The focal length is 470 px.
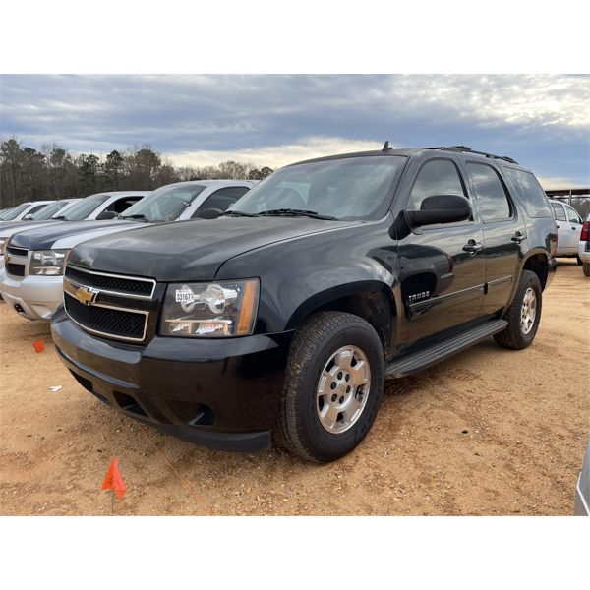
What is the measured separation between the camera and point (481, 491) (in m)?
2.46

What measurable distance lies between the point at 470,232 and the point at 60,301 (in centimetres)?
403

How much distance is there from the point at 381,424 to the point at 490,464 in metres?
0.74

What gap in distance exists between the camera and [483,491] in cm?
246

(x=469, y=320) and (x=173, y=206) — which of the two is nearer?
(x=469, y=320)

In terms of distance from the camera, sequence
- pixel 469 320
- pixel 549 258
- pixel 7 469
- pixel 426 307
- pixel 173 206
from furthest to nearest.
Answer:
pixel 173 206 → pixel 549 258 → pixel 469 320 → pixel 426 307 → pixel 7 469

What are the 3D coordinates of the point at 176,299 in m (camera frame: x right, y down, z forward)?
(-0.57, 0.02, 2.25)

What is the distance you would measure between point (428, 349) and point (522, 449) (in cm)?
91

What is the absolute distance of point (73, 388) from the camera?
388cm

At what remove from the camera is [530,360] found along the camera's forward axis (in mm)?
4605

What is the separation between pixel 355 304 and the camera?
289 centimetres

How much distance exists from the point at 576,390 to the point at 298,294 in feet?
9.28

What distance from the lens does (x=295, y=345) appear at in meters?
2.42

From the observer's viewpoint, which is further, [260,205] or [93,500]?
[260,205]

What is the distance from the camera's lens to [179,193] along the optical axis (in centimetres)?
651

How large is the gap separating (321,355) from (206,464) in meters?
0.98

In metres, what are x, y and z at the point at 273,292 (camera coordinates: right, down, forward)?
(-0.10, -0.01, 2.30)

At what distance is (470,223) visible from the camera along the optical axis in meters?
3.86

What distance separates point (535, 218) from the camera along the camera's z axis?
193 inches

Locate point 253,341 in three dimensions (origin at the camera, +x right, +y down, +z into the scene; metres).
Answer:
(-0.20, 0.22, 2.21)

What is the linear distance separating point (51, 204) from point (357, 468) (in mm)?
13525

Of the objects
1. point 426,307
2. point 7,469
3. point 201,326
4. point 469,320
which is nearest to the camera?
point 201,326

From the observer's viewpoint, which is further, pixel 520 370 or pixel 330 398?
pixel 520 370
